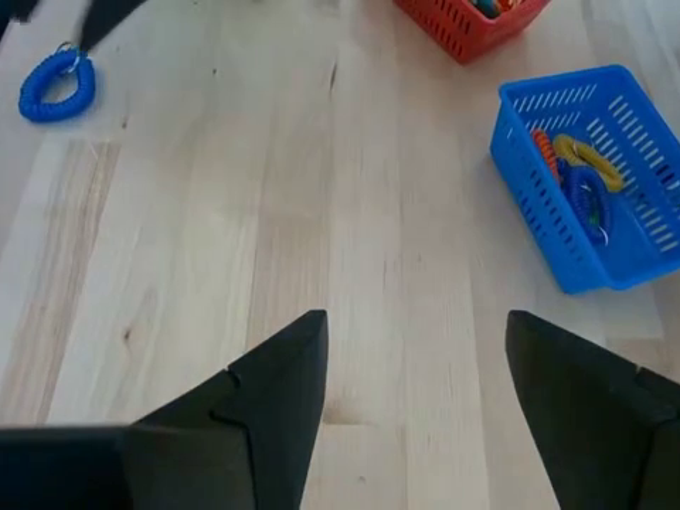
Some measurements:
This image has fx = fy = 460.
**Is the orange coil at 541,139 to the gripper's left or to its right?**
Right

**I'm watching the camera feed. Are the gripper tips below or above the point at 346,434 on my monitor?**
Above

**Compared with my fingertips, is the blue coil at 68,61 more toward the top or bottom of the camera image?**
Top

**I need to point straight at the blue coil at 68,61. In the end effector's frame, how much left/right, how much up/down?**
Left 22.3 cm and up 6.8 cm

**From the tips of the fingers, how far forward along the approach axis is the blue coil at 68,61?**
About 23.8 cm

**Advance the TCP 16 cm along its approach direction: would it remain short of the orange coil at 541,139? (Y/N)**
Y

